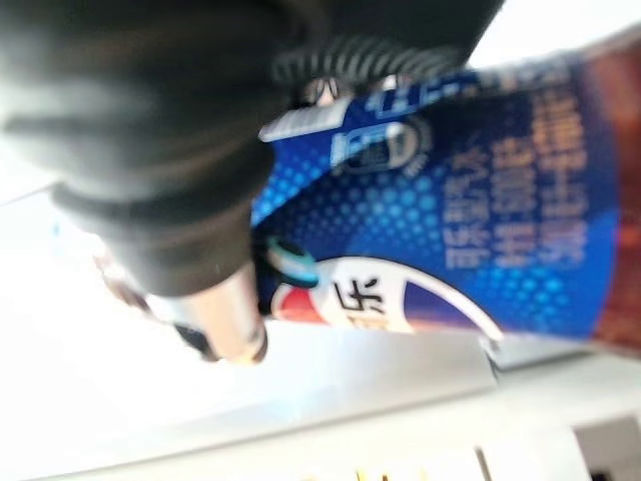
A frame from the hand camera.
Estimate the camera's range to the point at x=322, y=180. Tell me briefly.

About 8.0 cm from the camera.

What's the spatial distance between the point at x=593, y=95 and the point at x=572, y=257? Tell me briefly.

2.9 cm or so.

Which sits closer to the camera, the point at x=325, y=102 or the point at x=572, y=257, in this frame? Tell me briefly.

It's the point at x=572, y=257.

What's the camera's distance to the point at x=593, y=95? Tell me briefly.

5.6 cm, roughly.

